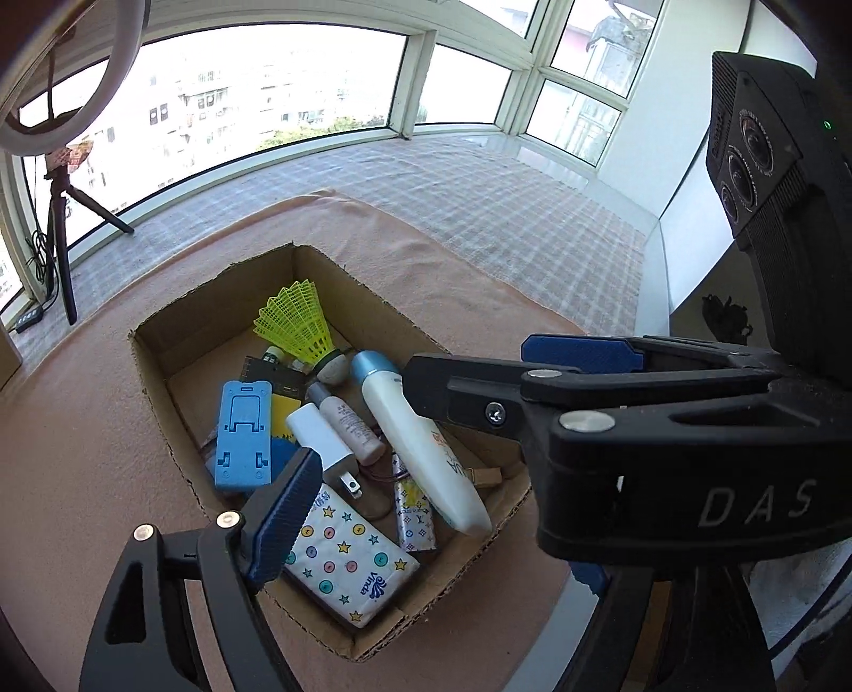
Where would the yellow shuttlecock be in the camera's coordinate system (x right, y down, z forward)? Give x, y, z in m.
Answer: (-0.098, -0.030, 0.232)
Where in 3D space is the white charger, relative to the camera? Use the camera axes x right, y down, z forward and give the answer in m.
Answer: (-0.064, 0.043, 0.188)
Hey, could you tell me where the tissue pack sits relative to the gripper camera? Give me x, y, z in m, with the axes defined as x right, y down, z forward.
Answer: (-0.044, 0.107, 0.151)
